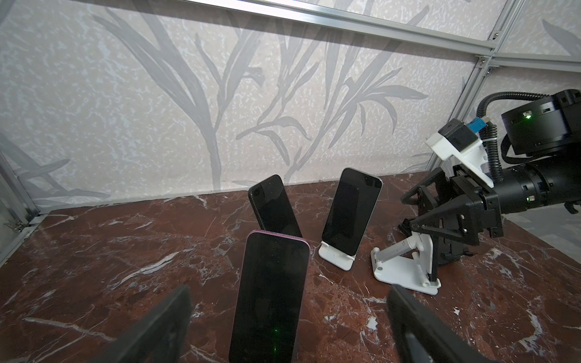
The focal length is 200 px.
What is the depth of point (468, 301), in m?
0.36
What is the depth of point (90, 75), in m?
0.37
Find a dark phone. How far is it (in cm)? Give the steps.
Position in the image: (360, 185)
Endpoints: (337, 249), (364, 173)
Size in pixels = √((364 − 337)² + (249 − 173)²) = 81 px
Real size ≈ 14.4 cm
Depth = focal length × real size / size in pixels = 200 × 14.4 / 81 = 35.6 cm
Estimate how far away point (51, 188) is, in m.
0.44
